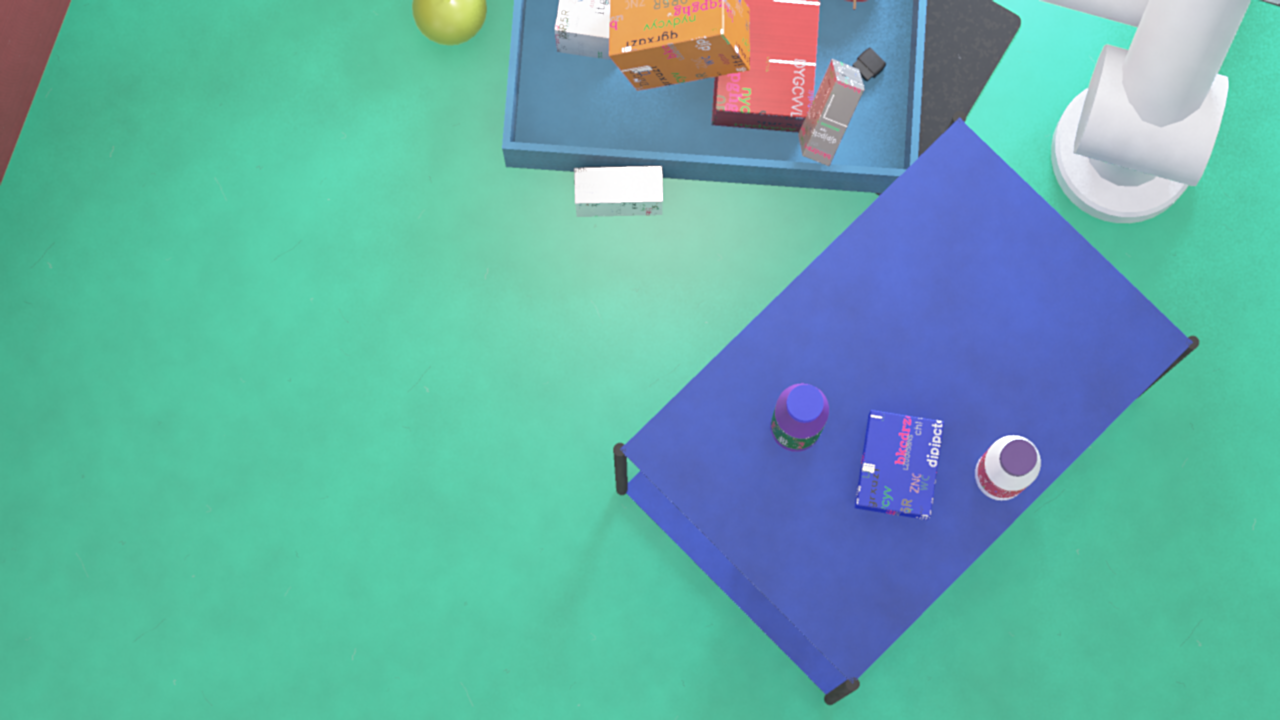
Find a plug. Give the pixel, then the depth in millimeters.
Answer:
(869,64), 2653 millimeters

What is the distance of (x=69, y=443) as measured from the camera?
2.609m

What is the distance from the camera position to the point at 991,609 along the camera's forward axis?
2.582 meters

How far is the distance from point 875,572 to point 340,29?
81.1cm

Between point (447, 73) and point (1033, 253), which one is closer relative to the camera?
point (1033, 253)

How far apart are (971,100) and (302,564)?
0.803 metres

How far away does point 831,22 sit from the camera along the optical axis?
8.780 ft

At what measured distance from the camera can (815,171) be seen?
2.581 m

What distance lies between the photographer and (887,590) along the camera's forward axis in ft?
7.549

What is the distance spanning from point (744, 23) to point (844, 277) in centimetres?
35.1

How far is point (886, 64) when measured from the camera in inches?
104.60

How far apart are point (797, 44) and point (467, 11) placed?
324mm

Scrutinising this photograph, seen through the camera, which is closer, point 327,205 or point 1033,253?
point 1033,253

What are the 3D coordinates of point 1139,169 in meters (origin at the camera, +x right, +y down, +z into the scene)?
(0.466, -0.178, 2.501)

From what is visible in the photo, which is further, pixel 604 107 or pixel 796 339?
pixel 604 107

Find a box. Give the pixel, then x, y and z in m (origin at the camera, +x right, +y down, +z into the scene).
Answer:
(618, 191), at (-0.021, -0.163, 2.589)

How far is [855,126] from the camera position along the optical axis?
8.720ft

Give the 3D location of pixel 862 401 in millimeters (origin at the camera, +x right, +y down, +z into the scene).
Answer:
(193, 36, 2329)

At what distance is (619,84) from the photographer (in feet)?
8.744
